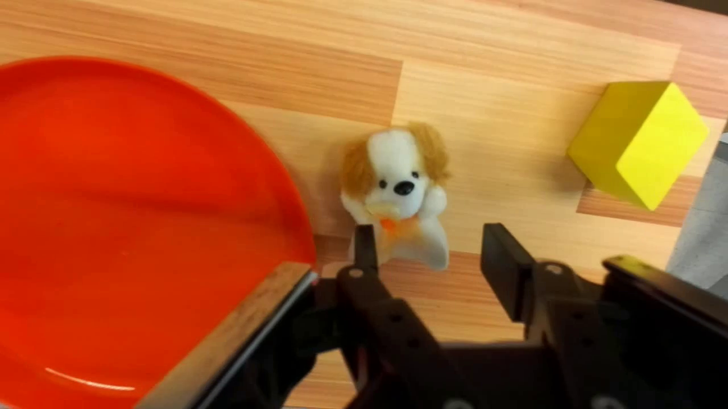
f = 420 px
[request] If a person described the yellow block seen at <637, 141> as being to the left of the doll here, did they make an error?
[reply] yes
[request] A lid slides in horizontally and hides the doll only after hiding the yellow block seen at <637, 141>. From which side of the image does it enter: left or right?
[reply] right
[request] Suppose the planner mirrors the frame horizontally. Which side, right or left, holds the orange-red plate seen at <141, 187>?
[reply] right
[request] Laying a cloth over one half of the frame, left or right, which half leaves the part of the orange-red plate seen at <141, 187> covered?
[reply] left
